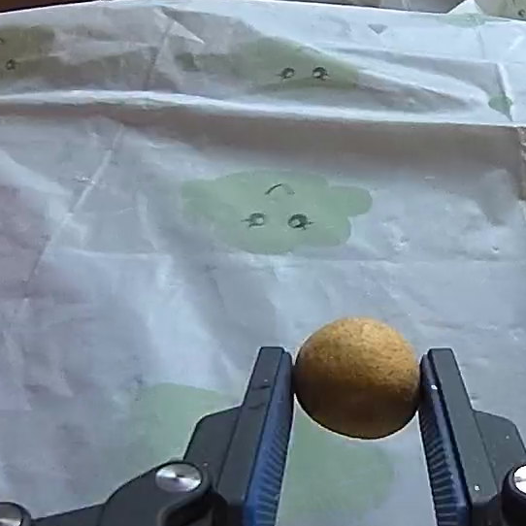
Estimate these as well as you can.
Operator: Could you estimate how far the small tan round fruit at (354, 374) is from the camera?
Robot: Approx. 11.2cm.
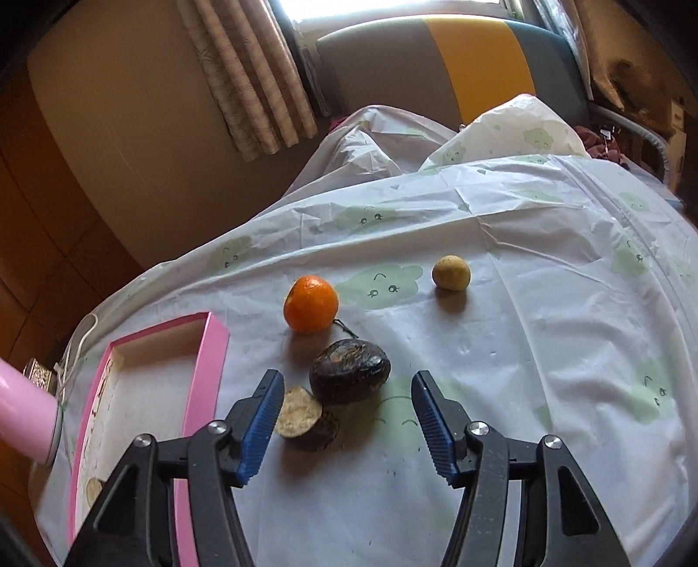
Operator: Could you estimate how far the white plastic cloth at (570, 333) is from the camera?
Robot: Approx. 12.7cm.
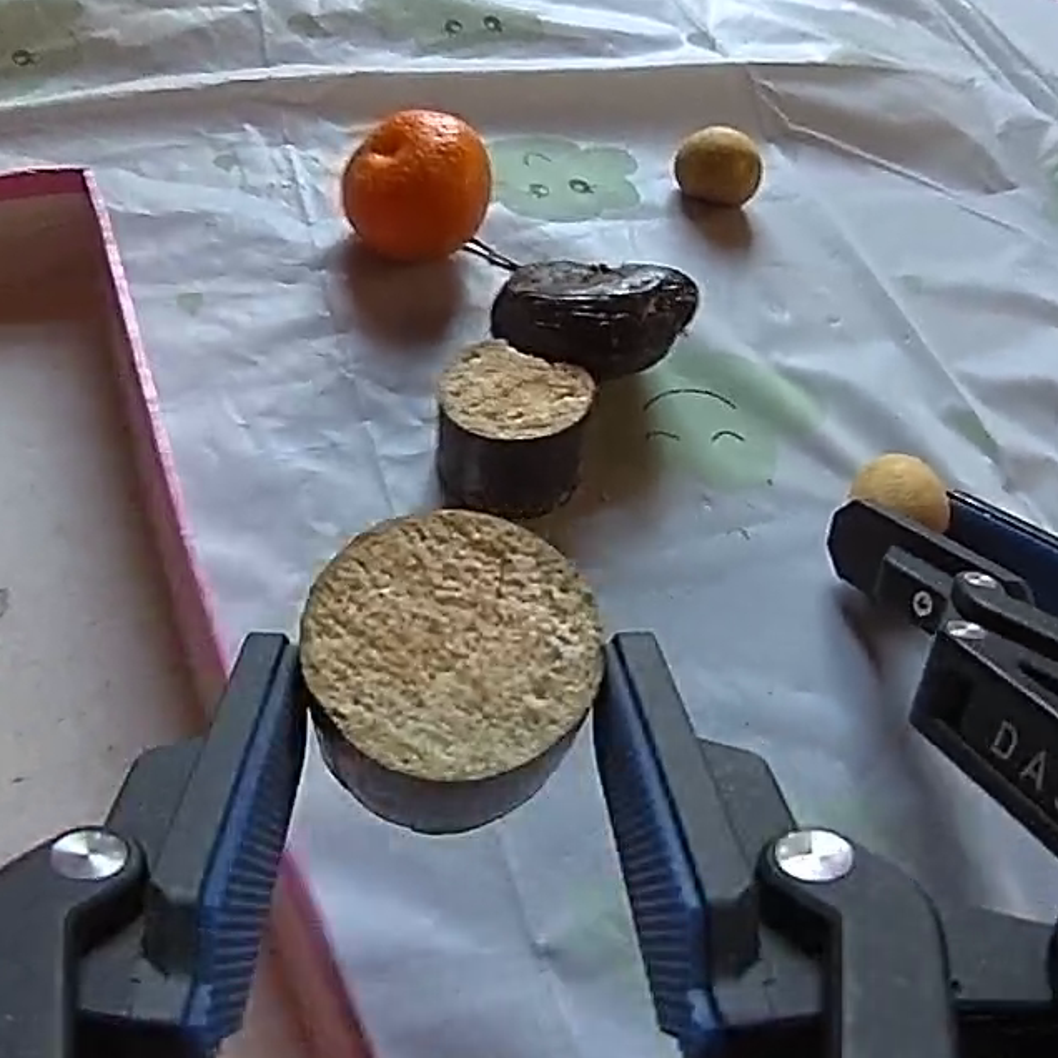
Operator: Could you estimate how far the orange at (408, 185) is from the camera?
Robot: Approx. 25.6cm.
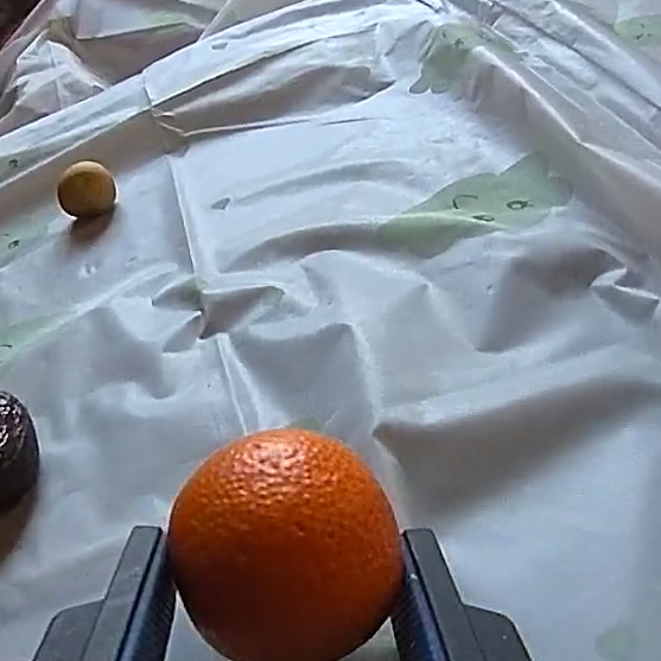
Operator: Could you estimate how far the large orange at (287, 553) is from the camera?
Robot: Approx. 9.9cm.
